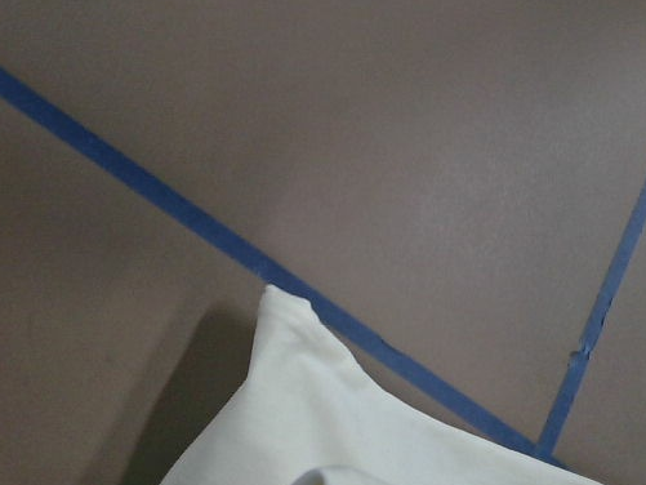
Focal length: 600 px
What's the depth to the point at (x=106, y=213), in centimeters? 25.1 centimeters
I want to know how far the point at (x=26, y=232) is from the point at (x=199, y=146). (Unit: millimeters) 80 millimeters
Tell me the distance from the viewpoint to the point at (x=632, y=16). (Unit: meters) 0.362 meters
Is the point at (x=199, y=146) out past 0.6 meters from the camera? nope
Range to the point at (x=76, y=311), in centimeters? 24.1 centimeters
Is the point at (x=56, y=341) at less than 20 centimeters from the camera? nope
